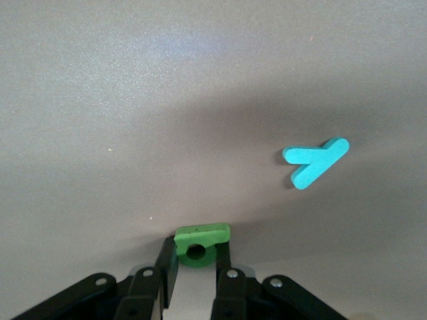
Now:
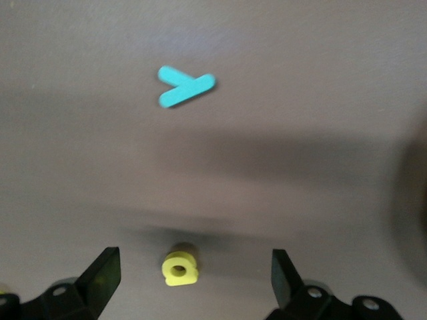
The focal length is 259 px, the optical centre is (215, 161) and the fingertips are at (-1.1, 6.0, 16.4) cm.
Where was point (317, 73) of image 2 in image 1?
out of view
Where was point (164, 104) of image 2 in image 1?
[300, 187]
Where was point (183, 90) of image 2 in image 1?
[316, 166]
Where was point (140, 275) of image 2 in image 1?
out of view
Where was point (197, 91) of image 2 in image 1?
[332, 161]
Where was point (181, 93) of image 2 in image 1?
[315, 170]
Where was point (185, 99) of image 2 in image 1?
[320, 174]
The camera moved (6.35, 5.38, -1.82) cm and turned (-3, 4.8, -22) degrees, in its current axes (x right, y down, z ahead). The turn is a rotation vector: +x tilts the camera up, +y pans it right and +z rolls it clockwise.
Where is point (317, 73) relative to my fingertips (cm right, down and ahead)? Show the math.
Same point in image 1: out of view, so can't triangulate
Estimated depth ≈ 15.4 cm
Right of the camera = (x − centre x) × depth / focal length = (317 − 215) × 15.4 / 259 = 6.1 cm
Down from the camera = (y − centre y) × depth / focal length = (73 − 161) × 15.4 / 259 = -5.2 cm
Offset = (right, down, depth) − fingertips = (6.1, -5.2, 15.4) − (-1.1, 6.0, 16.4) = (7.2, -11.2, -1.0) cm
Would the fingertips close on that exact spot? no
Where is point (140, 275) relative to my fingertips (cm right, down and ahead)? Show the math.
Same point in image 1: out of view, so can't triangulate
Estimated depth ≈ 20.2 cm
Right of the camera = (x − centre x) × depth / focal length = (140 − 215) × 20.2 / 259 = -5.8 cm
Down from the camera = (y − centre y) × depth / focal length = (275 − 161) × 20.2 / 259 = 8.9 cm
Offset = (right, down, depth) − fingertips = (-5.8, 8.9, 20.2) − (-1.1, 6.0, 16.4) = (-4.7, 2.9, 3.8) cm
Would the fingertips close on that exact spot? no
